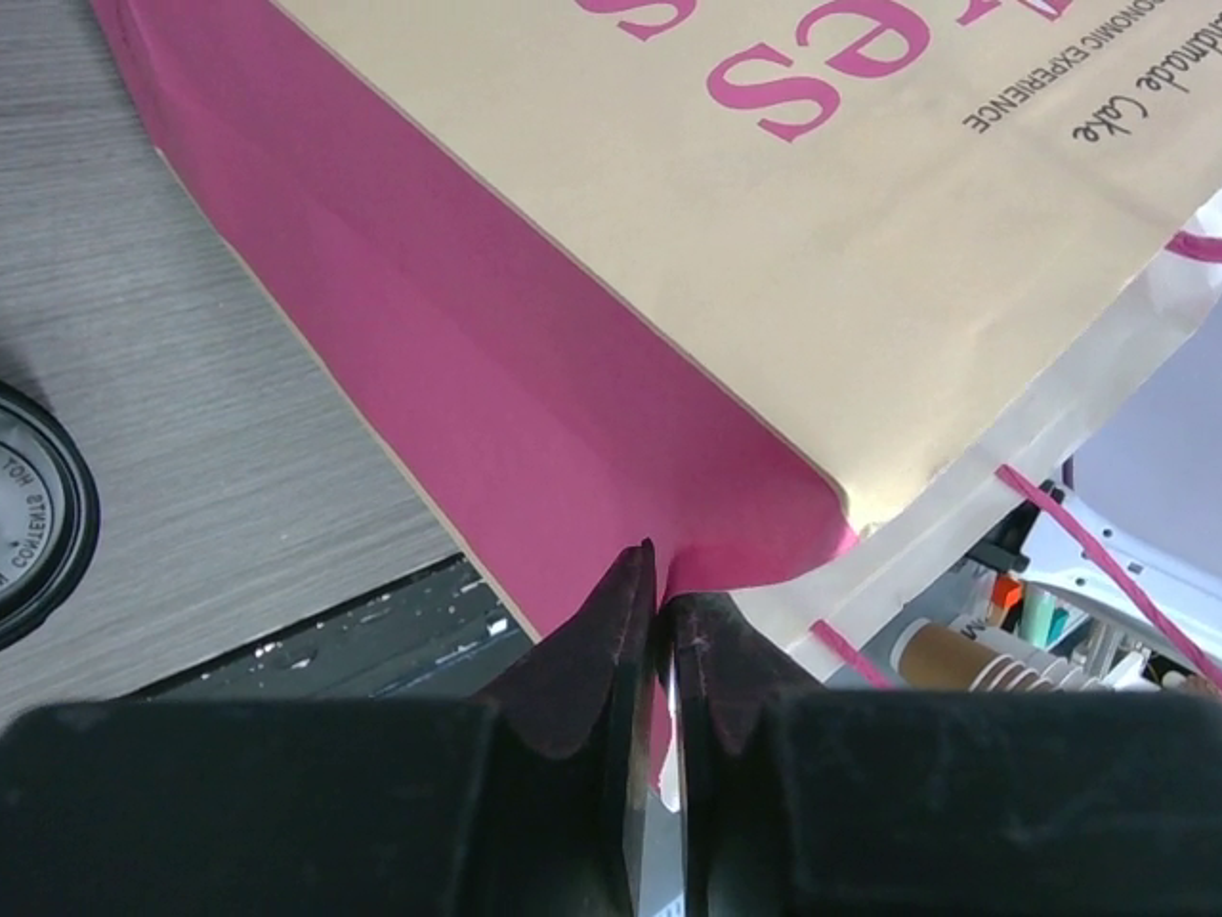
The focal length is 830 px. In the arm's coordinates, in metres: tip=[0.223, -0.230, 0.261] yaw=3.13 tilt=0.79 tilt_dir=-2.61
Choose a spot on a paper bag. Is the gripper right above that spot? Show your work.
Paper bag: pixel (682, 249)
Where the gripper would land: (246, 276)
Error right in the picture ≈ -0.002 m
Error up in the picture ≈ 0.059 m
Picture right, in the arm's axes = (cos(yaw), sin(yaw)) = (cos(3.13), sin(3.13)) = (-1.000, 0.012)
Picture up, in the arm's axes = (-sin(yaw), cos(yaw)) = (-0.012, -1.000)
Move = error right × picture right + error up × picture up = -0.002 × (-1.000, 0.012) + 0.059 × (-0.012, -1.000) = (0.001, -0.059) m
New position = tip + move = (0.223, -0.230) + (0.001, -0.059) = (0.224, -0.289) m
Distance to move = √(0.001² + (-0.059)²) = 0.059 m
Lined up (within 0.02 m)? 0.059 ≥ 0.02, so no
